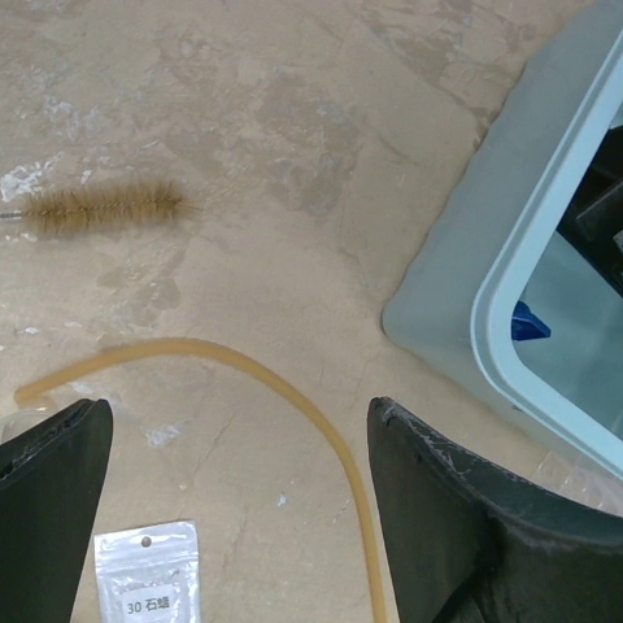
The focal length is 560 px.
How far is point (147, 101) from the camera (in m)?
0.330
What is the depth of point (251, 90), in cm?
34.7
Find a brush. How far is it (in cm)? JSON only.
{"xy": [97, 208], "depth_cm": 32.0}
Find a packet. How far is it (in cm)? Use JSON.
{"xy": [147, 587], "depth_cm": 32.7}
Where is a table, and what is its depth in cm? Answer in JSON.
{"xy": [292, 104], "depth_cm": 35.5}
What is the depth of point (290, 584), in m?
0.355
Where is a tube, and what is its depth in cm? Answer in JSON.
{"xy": [266, 377], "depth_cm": 35.0}
